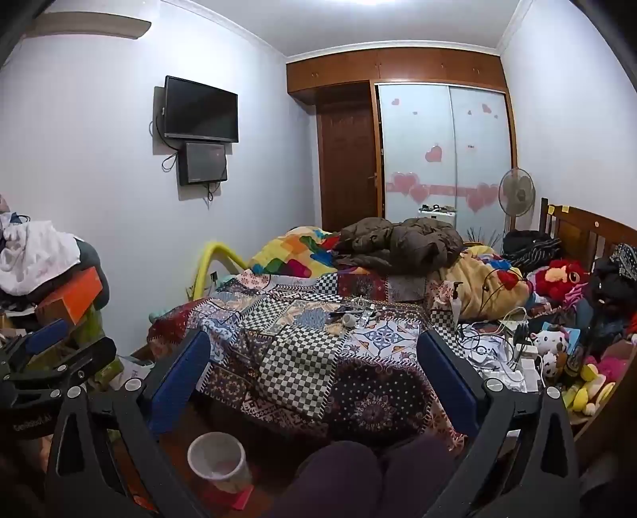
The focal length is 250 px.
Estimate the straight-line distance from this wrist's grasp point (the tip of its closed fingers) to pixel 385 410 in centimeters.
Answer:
49.7

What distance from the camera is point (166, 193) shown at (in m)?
1.29

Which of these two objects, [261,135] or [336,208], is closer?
[261,135]

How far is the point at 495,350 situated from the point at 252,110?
7.974 feet

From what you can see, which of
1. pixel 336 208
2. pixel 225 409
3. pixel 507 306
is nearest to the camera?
pixel 507 306

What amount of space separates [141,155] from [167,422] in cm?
151.3

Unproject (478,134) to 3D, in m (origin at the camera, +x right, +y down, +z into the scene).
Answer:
(1.719, -1.318, 1.828)

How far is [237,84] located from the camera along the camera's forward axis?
165.4cm

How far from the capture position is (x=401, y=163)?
7.408 ft

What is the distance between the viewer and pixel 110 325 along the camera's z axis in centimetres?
98.0

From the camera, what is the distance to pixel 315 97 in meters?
2.61

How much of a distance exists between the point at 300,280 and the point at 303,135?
2.47 metres

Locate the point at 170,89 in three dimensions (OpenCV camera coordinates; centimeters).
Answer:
(-85.3, -105.5, 102.6)

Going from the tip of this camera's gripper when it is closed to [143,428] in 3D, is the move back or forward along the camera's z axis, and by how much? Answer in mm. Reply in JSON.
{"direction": "back", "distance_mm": 78}

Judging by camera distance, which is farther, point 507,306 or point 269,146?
point 269,146

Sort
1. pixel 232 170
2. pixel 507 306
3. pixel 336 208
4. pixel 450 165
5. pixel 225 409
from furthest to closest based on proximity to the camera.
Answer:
pixel 336 208
pixel 450 165
pixel 232 170
pixel 225 409
pixel 507 306

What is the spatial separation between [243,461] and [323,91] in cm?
324.4

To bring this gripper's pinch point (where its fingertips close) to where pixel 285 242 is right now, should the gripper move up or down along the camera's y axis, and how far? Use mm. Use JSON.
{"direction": "up", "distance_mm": 150}

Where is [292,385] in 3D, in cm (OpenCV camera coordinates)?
(-4.6, 31.4, 57.9)

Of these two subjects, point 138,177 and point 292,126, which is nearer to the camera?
point 138,177

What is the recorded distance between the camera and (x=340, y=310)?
763mm

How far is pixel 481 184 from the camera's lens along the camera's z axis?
1991 mm

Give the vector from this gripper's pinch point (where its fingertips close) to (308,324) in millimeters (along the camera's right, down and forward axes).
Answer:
(-8, 151, 613)

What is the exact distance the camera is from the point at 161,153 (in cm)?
119.2

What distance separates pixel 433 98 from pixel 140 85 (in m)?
2.56

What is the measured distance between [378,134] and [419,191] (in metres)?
0.73

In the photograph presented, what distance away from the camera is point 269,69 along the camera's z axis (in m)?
2.00
